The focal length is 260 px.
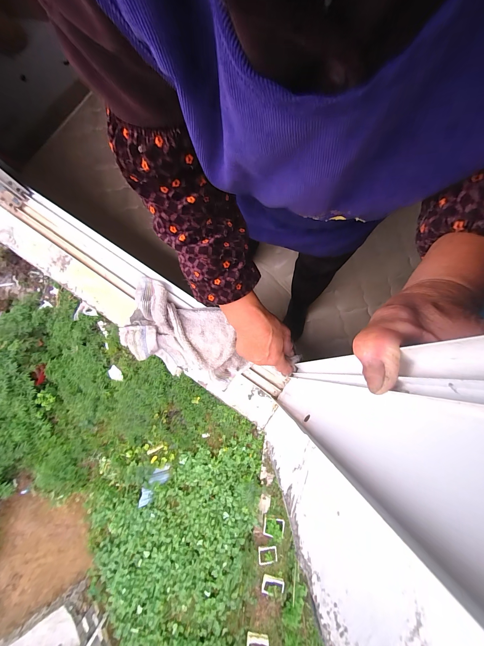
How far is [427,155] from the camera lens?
18.1 cm

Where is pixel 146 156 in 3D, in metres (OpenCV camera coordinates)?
(-0.088, -0.153, 0.244)

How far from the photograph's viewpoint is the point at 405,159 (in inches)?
7.47

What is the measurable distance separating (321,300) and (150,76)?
99.6cm

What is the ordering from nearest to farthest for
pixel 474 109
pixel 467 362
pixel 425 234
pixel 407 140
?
pixel 467 362, pixel 474 109, pixel 407 140, pixel 425 234

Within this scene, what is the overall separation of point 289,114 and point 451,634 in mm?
222

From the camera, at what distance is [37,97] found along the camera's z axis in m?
1.52

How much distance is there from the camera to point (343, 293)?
3.550ft

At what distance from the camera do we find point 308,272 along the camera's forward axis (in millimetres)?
821

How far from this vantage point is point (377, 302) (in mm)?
1030

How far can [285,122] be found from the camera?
0.15 m

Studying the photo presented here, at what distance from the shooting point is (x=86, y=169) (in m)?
1.20

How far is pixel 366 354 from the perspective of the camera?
0.15 meters

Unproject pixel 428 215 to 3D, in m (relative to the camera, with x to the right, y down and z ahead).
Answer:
(0.164, -0.094, 0.232)

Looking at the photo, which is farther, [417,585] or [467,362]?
[467,362]

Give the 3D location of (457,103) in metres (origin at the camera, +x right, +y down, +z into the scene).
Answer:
(0.126, -0.128, 0.155)

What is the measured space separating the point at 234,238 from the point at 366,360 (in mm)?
261

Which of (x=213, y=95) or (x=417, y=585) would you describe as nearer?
(x=417, y=585)

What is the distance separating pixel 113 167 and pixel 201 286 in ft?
3.98

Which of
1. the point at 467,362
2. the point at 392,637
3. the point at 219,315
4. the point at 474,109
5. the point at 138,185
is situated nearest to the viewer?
the point at 392,637

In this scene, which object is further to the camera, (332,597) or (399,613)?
(332,597)

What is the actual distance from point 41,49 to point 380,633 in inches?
96.81

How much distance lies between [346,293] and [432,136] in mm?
955
